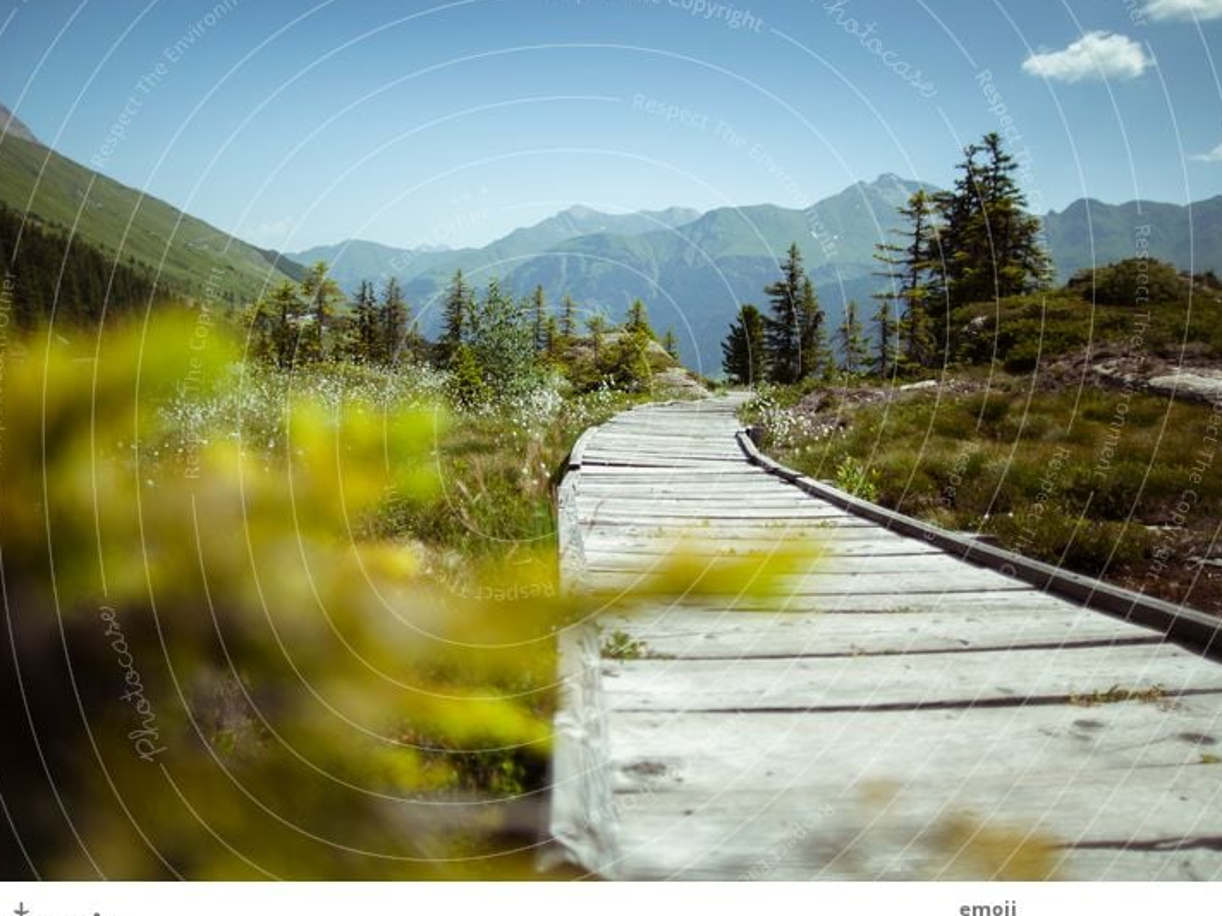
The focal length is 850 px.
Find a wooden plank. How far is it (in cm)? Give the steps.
Pixel: (860, 633)
Endpoints: (602, 628), (1154, 633)
Size in pixels = sqrt((1154 - 602)^2 + (633 - 628)^2) = 552 px
True size: about 110.0 cm
Depth = focal length * true size / size in pixels = 850 * 110.0 / 552 = 169.4 cm
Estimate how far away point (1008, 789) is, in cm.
117.4
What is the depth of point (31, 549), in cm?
61.4
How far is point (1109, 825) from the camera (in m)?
1.133
